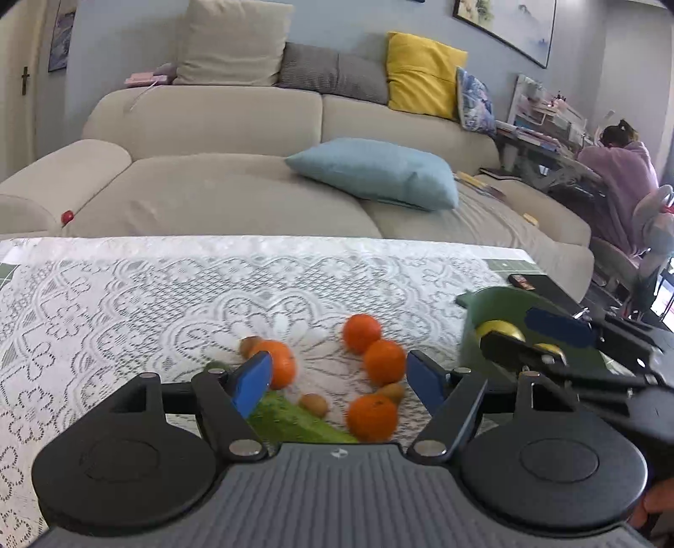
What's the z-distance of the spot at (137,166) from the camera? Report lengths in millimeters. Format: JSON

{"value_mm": 802}

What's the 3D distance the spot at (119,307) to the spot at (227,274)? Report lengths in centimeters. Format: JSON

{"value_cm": 16.0}

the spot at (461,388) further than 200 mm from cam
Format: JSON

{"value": false}

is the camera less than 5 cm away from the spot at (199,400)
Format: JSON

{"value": false}

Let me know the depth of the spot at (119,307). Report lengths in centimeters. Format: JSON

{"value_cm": 31.8}

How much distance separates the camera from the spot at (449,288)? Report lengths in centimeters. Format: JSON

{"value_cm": 49.3}

